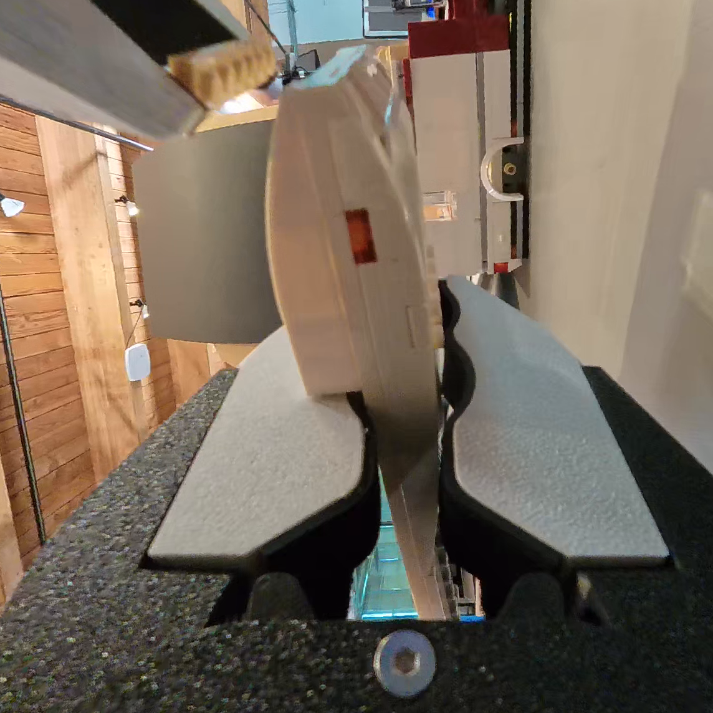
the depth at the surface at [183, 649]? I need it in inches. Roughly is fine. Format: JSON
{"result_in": 2}

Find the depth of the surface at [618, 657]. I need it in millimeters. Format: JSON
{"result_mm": 50}

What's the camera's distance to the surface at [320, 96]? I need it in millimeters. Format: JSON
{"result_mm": 63}

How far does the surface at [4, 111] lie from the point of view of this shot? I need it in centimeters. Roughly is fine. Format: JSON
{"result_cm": 326}

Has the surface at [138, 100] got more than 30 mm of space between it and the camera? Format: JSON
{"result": true}

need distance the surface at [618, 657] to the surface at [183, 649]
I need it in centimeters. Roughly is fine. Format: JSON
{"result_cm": 4}

